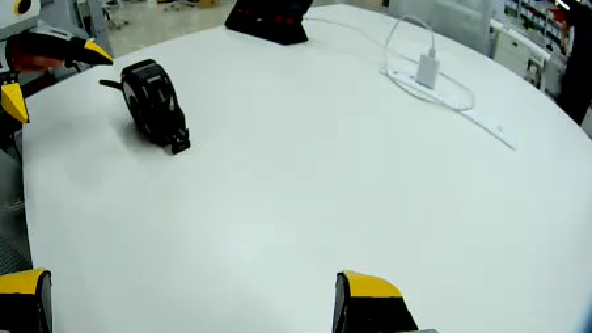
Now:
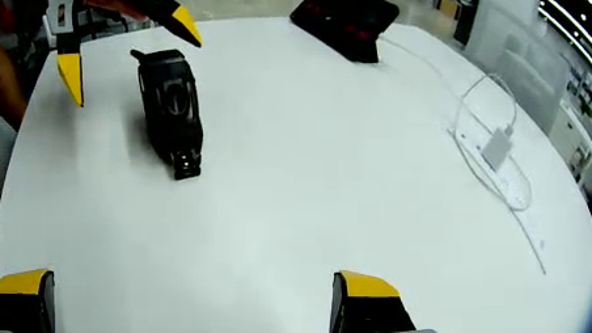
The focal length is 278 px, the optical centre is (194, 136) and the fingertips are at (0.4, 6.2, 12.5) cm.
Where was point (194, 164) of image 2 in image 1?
[184, 139]
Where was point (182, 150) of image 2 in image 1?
[172, 132]
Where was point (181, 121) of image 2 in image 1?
[166, 110]
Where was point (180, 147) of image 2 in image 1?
[169, 131]
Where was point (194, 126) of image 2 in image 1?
[177, 112]
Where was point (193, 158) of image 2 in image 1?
[182, 135]
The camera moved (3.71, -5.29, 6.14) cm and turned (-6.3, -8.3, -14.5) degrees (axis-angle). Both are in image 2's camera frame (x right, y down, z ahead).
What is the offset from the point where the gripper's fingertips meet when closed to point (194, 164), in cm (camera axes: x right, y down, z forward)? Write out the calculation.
Same point in image 1: (184, 139)
Lens distortion: small
With the camera's turn undone = (184, 139) rotated by (6.3, 8.3, 14.5) degrees = (228, 111)
Shift in y = 111 - 164 = -53 px
Pixels from centre = 111 - 136 = -25 px
Depth = (focal length * move down - pixels from centre * move ahead) / shift = (278 * (-5.29) - (-25) * 6.14) / (-53) = (-1470.62 - (-153.5)) / (-53) = -1317.12 / (-53) = 24.9 cm
Right of the camera = (x - centre x) * depth / focal length = (194 - 194) * 24.9 / 278 = 0.0 cm
Down from the camera = (y - centre y) * depth / focal length = (164 - 136) * 24.9 / 278 = 2.5 cm
Offset = (right, down, depth) - fingertips = (0.0, 2.5, 24.9) - (0.4, 6.2, 12.5) = (-0.4, -3.7, 12.4) cm
If I closed now, would that point be between the fingertips? no
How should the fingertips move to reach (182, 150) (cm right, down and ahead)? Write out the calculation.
Same point in image 1: (172, 132)
Lens distortion: small
With the camera's turn undone = (172, 132) rotated by (6.3, 8.3, 14.5) degrees = (218, 101)
Shift in y = 101 - 150 = -49 px
Pixels from centre = 101 - 136 = -35 px
Depth = (focal length * move down - pixels from centre * move ahead) / shift = (278 * (-5.29) - (-35) * 6.14) / (-49) = (-1470.62 - (-214.9)) / (-49) = -1255.72 / (-49) = 25.6 cm
Right of the camera = (x - centre x) * depth / focal length = (182 - 194) * 25.6 / 278 = -1.1 cm
Down from the camera = (y - centre y) * depth / focal length = (150 - 136) * 25.6 / 278 = 1.3 cm
Offset = (right, down, depth) - fingertips = (-1.1, 1.3, 25.6) - (0.4, 6.2, 12.5) = (-1.5, -4.9, 13.1) cm
If I closed now, would that point be between the fingertips? no
